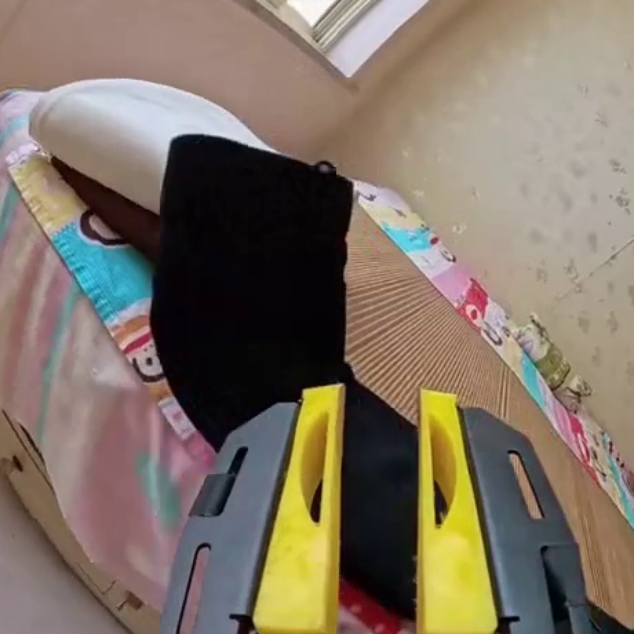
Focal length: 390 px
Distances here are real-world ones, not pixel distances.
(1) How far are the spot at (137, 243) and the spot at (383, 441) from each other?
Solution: 0.28 metres
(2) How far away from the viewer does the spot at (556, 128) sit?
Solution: 1.37 metres
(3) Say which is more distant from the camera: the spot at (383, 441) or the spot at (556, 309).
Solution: the spot at (556, 309)
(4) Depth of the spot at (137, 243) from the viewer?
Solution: 0.32 metres
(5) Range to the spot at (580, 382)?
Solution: 1.32 metres
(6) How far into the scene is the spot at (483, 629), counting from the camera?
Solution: 0.05 metres
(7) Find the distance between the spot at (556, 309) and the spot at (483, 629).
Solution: 1.72 metres
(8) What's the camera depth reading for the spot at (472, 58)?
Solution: 1.49 metres
